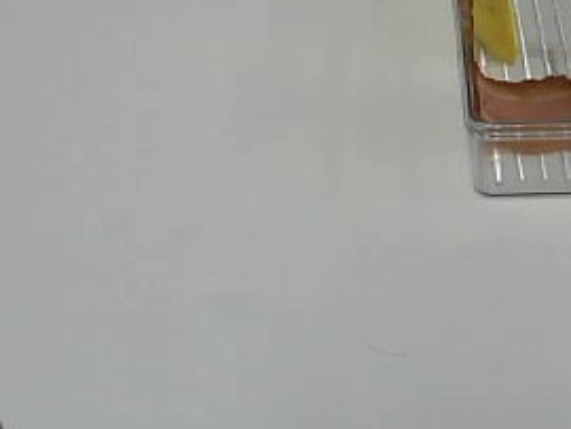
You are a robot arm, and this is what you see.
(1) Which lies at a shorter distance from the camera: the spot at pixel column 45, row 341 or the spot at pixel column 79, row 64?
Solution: spot at pixel column 45, row 341
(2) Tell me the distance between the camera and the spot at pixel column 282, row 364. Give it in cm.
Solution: 41.9
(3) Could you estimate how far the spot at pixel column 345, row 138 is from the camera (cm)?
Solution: 50.0
